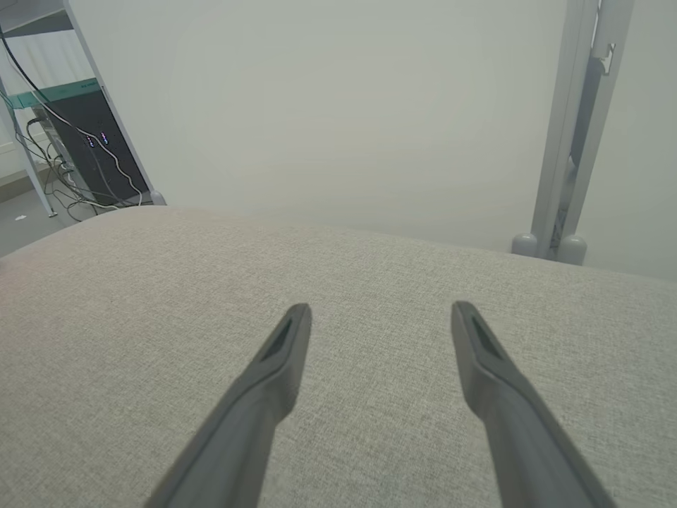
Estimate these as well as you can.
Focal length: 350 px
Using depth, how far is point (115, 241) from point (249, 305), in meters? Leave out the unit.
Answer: 0.263
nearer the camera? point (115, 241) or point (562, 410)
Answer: point (562, 410)
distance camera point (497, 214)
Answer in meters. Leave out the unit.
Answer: 0.561
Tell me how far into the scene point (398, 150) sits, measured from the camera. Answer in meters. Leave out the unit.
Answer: 0.595
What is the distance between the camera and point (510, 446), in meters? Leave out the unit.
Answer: 0.061
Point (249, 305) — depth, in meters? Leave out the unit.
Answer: 0.270
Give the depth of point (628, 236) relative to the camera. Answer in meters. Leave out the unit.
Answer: 0.476
